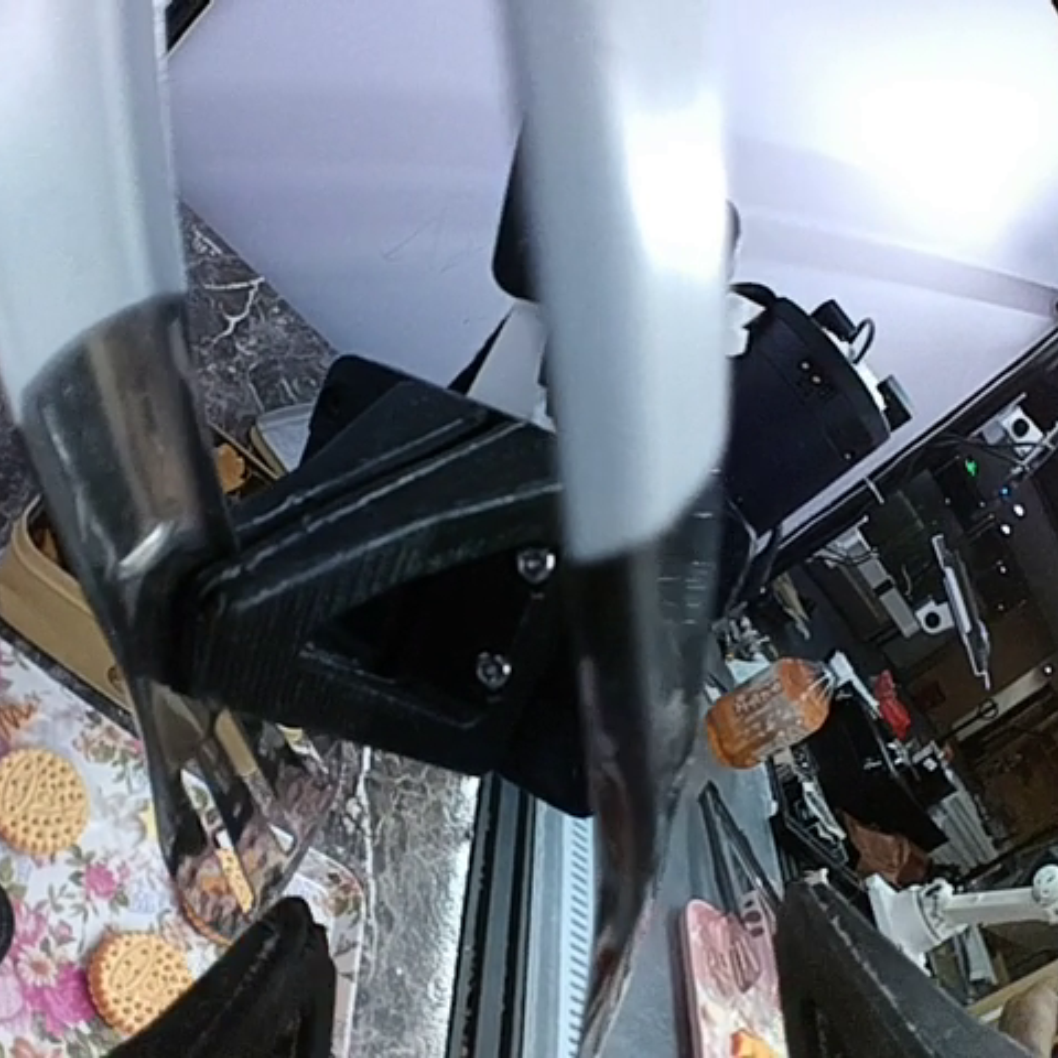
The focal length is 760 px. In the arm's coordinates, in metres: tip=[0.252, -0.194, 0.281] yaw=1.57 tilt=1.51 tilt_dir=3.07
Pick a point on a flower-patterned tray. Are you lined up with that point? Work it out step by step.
Flower-patterned tray: at (20, 1012)
Spot straight below the gripper: below the picture
Offset right in the picture: about -0.016 m
Offset up in the picture: about 0.031 m
Picture right, in the arm's axes = (cos(yaw), sin(yaw)) = (cos(1.57), sin(1.57)) = (0.001, 1.000)
Picture up, in the arm's axes = (-sin(yaw), cos(yaw)) = (-1.000, 0.001)
Move = offset right * picture right + offset up * picture up = -0.016 * (0.001, 1.000) + 0.031 * (-1.000, 0.001) = (-0.031, -0.016) m
New position = tip + move = (0.252, -0.194) + (-0.031, -0.016) = (0.221, -0.210) m
Distance to move = sqrt((-0.031)^2 + (-0.016)^2) = 0.035 m
Lined up (within 0.02 m)? 0.035 >= 0.02, so no
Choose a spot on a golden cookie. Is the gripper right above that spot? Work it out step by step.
Golden cookie: at (36, 794)
Spot straight below the gripper: below the picture
Offset right in the picture: about -0.052 m
Offset up in the picture: about 0.117 m
Picture right, in the arm's axes = (cos(yaw), sin(yaw)) = (cos(1.57), sin(1.57)) = (0.001, 1.000)
Picture up, in the arm's axes = (-sin(yaw), cos(yaw)) = (-1.000, 0.001)
Move = offset right * picture right + offset up * picture up = -0.052 * (0.001, 1.000) + 0.117 * (-1.000, 0.001) = (-0.117, -0.052) m
New position = tip + move = (0.252, -0.194) + (-0.117, -0.052) = (0.135, -0.246) m
Distance to move = sqrt((-0.117)^2 + (-0.052)^2) = 0.128 m
Lined up (within 0.02 m)? 0.128 >= 0.02, so no
